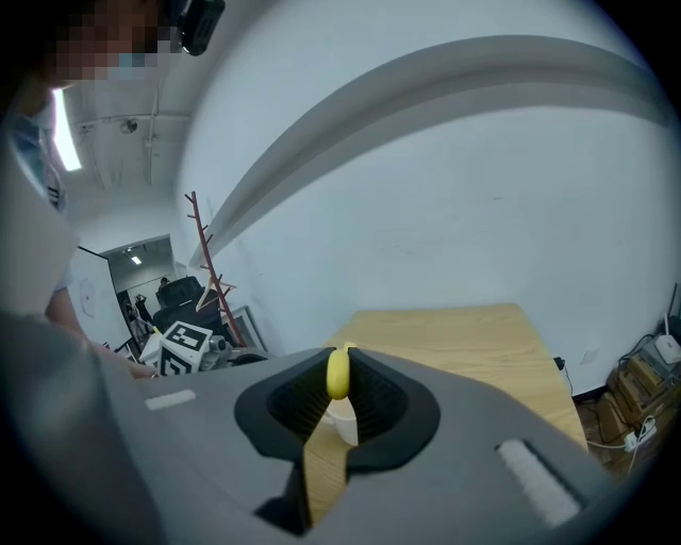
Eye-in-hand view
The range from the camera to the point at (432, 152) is 38 cm.
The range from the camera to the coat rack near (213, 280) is 92 cm.
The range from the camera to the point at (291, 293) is 91 cm.
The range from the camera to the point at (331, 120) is 44 cm.
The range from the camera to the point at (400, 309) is 59 cm.
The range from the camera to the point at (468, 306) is 46 cm.
